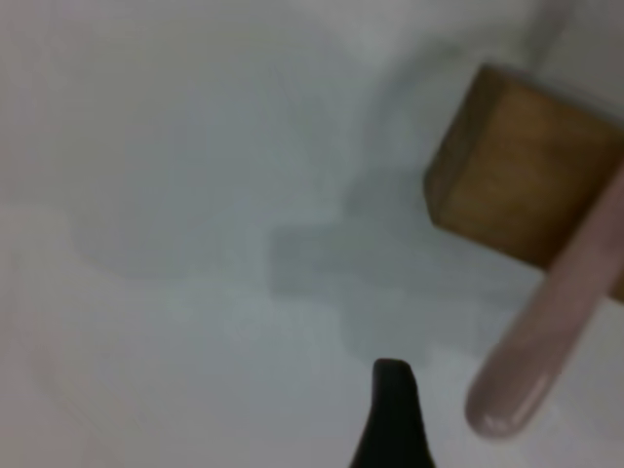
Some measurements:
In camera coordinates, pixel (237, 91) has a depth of 7.2 inches.
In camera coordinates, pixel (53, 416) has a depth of 9.2 inches.
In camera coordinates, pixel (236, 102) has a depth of 7.2 inches.
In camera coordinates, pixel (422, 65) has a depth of 6.8 inches.
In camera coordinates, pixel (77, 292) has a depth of 8.4 inches.
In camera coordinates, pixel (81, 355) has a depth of 8.8 inches.
